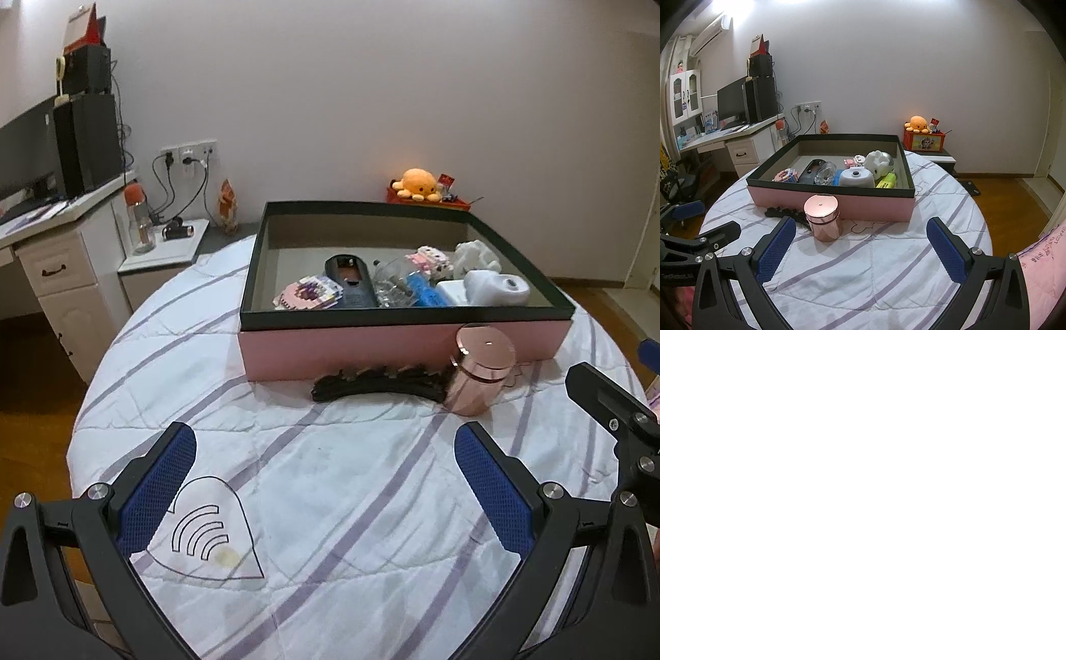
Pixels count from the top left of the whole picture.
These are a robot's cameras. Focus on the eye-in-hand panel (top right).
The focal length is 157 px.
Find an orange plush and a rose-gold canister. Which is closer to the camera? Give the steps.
Orange plush: at (918, 123), depth: about 110.5 cm
Rose-gold canister: at (824, 217), depth: about 17.2 cm
Compare the depths: 17.2 < 110.5
Closer to the camera: rose-gold canister
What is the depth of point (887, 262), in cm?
16.2
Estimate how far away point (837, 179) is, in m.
0.28
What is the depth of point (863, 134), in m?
0.40
